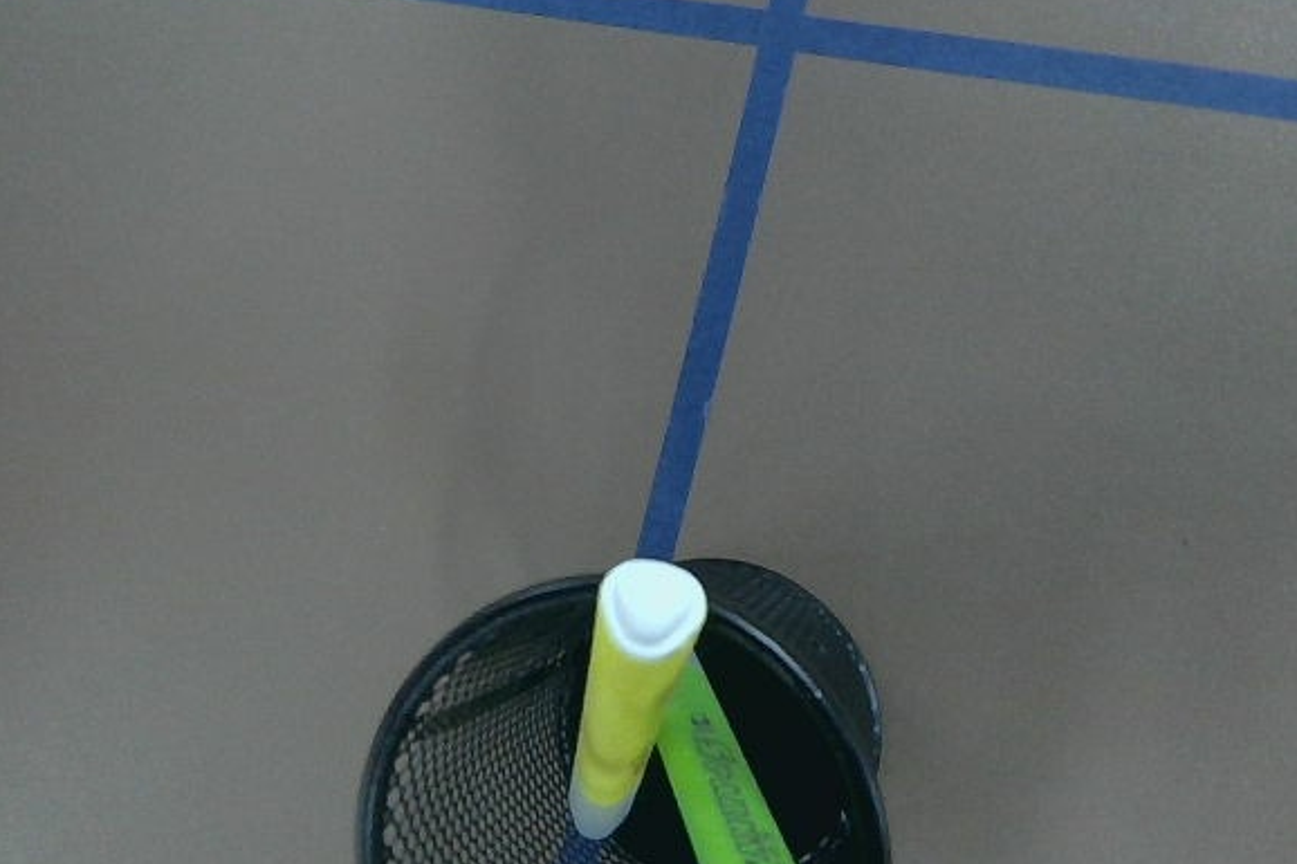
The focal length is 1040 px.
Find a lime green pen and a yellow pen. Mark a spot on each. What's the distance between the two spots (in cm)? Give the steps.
Lime green pen: at (730, 804), depth: about 17.6 cm
Yellow pen: at (620, 703), depth: about 17.2 cm
Difference in the image plane: about 2.6 cm
Depth difference = 17.6 - 17.2 = 0.4 cm
Distance = sqrt(difference in the image plane^2 + depth difference^2) = sqrt(2.6^2 + 0.4^2) = 2.6 cm
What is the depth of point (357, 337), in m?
0.29
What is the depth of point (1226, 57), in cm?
24.9
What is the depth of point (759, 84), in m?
0.27
